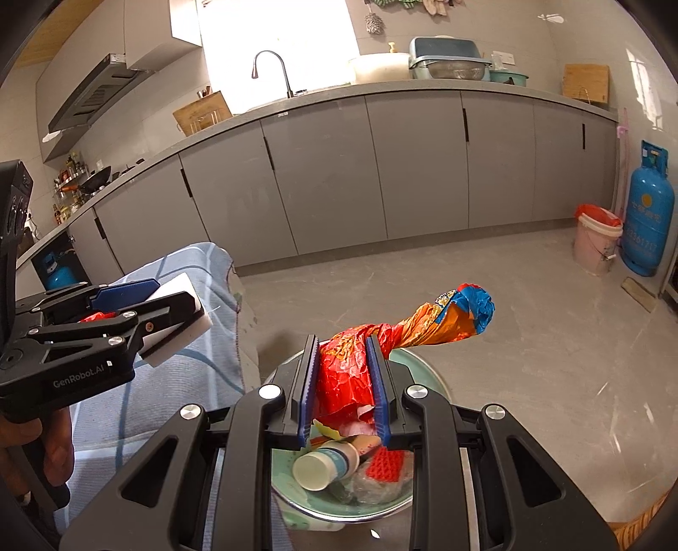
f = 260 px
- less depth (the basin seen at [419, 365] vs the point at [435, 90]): basin seen at [419, 365]
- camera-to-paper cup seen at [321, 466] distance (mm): 257
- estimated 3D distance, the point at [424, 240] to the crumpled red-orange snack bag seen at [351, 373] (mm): 1179
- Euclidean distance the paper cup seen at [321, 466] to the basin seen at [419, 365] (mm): 171
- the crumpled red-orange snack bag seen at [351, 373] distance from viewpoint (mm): 100
